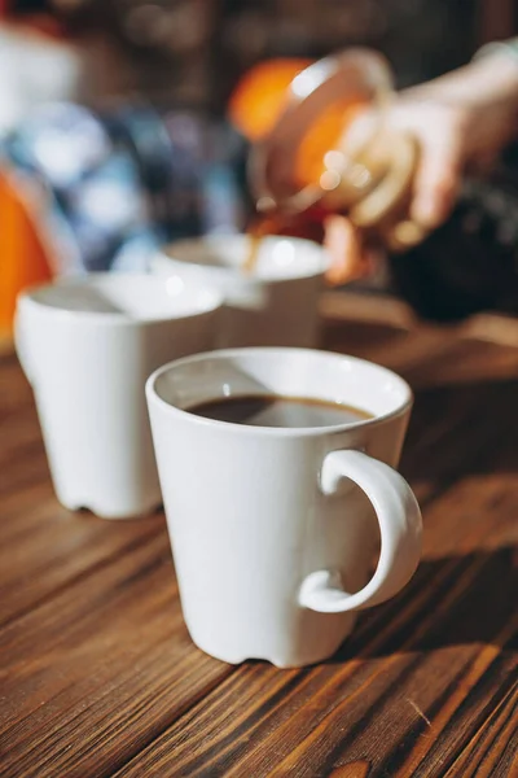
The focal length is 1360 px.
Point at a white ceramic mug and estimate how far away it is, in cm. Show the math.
Pixel: (281, 502)
Edges: (271, 349), (297, 665)
Size in pixels = √((297 - 271)² + (665 - 349)²) = 317 px
True size ≈ 10.1 cm
Distance = focal length · true size / size in pixels = 1360 · 10.1 / 317 = 43.3 cm
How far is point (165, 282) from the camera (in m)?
0.605
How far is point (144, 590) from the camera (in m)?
0.486
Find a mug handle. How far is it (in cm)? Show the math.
Pixel: (391, 534)
Edges: (355, 610), (383, 463)
Size in pixels = √((383 - 355)² + (610 - 463)²) = 150 px
True size ≈ 4.5 cm
Distance = focal length · true size / size in pixels = 1360 · 4.5 / 150 = 40.8 cm
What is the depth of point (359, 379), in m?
0.489
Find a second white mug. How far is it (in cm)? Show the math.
Pixel: (106, 377)
Edges: (86, 507), (122, 274)
Size in pixels = √((122 - 86)² + (507 - 274)²) = 236 px
True size ≈ 9.3 cm
Distance = focal length · true size / size in pixels = 1360 · 9.3 / 236 = 53.6 cm
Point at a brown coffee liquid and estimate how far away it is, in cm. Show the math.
Pixel: (279, 411)
Edges: (188, 409), (372, 416)
Size in pixels = √((372 - 188)² + (416 - 409)²) = 184 px
True size ≈ 6.7 cm
Distance = focal length · true size / size in pixels = 1360 · 6.7 / 184 = 49.5 cm
